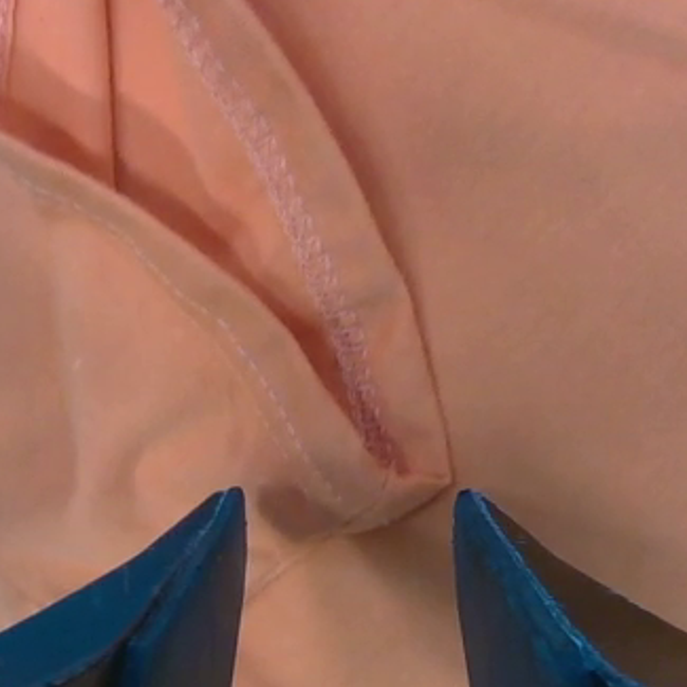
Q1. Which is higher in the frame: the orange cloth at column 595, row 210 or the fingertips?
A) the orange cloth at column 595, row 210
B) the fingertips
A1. A)

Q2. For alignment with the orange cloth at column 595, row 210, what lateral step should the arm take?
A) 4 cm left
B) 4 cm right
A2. B)

